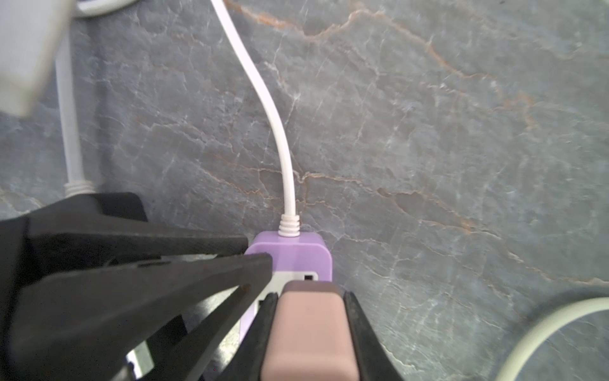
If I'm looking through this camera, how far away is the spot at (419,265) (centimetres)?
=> 15.2 centimeters
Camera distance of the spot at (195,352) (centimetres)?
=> 8.5 centimeters
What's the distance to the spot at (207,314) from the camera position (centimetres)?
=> 14.1 centimeters
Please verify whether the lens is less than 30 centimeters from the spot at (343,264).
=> Yep
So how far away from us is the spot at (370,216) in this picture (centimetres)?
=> 15.1 centimeters
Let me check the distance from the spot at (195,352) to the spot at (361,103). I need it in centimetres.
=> 15.9 centimeters
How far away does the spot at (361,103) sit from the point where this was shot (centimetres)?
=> 15.4 centimeters
